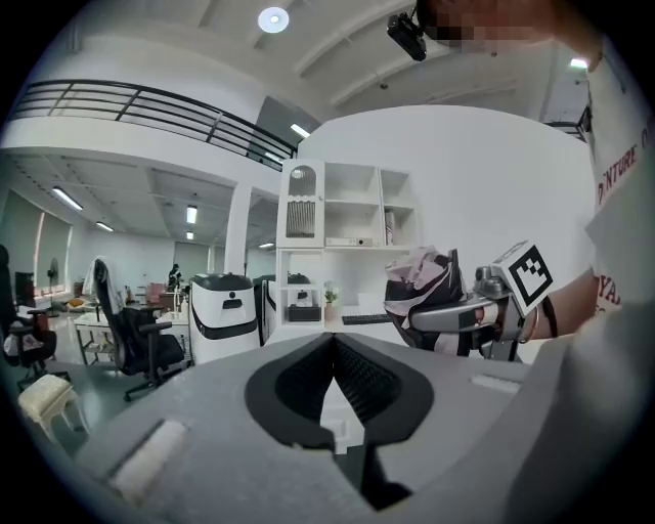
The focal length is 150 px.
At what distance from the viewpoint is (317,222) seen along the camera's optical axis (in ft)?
3.156

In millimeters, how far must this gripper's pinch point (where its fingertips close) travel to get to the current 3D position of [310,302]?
1800

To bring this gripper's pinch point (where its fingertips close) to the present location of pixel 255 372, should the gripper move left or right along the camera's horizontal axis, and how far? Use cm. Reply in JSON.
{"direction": "left", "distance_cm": 4.2}

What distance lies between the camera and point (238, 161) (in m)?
1.823

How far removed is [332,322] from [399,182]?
124.9 cm

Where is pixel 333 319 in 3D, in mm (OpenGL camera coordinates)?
(26, -435, -1081)

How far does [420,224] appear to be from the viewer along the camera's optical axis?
3.366 ft

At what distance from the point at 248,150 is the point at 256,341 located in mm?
2796

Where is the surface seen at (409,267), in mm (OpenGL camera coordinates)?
(111, -10, -200)

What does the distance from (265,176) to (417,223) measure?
88.94 inches

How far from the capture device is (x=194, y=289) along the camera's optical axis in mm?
1019

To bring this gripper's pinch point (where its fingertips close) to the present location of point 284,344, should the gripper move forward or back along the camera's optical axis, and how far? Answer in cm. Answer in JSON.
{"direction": "back", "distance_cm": 2.1}

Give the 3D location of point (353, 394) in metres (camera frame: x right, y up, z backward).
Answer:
(0.015, -0.086, -0.080)

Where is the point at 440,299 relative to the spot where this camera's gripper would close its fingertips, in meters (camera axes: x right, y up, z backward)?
(0.142, 0.000, -0.070)

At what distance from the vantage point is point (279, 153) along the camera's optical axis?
2660 millimetres

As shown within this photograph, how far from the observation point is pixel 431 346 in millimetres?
170

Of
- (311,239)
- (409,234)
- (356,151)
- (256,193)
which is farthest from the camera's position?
(256,193)

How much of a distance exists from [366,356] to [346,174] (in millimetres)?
1291

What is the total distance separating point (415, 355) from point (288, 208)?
101.5 cm

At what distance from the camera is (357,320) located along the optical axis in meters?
1.008

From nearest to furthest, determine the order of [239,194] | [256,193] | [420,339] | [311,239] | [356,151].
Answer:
[420,339]
[311,239]
[356,151]
[239,194]
[256,193]

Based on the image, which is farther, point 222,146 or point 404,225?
point 222,146

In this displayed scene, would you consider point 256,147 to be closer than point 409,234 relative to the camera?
No

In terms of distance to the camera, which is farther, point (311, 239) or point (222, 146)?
point (222, 146)

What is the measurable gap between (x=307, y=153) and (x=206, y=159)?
5.305 ft

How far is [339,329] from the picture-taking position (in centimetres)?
91.2

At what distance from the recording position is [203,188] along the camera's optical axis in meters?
2.201
